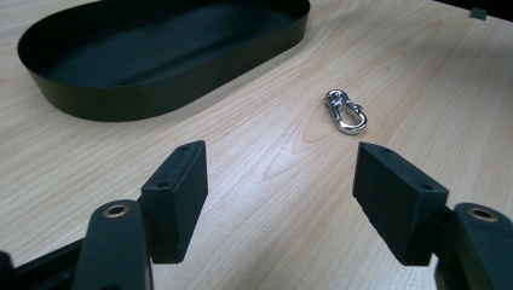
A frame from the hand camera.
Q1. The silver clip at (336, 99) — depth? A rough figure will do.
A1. 0.22 m

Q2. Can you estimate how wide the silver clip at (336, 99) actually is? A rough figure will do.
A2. 0.02 m

